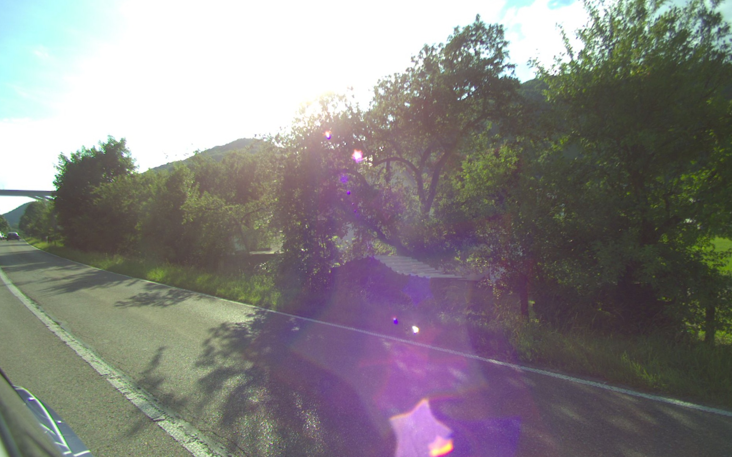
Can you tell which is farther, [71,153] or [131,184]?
[71,153]

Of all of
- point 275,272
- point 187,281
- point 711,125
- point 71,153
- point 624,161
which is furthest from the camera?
point 71,153

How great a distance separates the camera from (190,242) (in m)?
17.4

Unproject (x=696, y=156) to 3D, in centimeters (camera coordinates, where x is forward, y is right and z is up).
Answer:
(499, 418, 88)

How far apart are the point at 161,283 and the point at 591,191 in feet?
35.9

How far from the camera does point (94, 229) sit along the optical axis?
24.4 meters

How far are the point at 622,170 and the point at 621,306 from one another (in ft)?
8.47

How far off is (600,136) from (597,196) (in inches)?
32.7

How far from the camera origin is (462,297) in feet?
48.5

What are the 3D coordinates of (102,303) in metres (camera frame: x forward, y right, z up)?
(7.94, -5.45, -1.51)

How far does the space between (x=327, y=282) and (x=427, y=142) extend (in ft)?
15.1

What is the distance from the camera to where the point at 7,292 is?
970 centimetres

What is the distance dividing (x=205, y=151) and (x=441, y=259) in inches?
763

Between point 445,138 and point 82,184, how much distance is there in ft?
93.8

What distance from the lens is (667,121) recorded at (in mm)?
4999

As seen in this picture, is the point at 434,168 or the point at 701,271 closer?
the point at 701,271

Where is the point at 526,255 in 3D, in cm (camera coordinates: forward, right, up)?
(721, 295, -49)

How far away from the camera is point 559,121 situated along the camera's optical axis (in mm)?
5714

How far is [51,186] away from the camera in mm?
28289

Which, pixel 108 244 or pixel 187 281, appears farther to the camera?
pixel 108 244

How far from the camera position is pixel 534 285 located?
6938 millimetres

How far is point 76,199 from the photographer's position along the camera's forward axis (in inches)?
1097

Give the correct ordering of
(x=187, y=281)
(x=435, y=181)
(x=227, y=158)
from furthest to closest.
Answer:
(x=227, y=158) → (x=435, y=181) → (x=187, y=281)
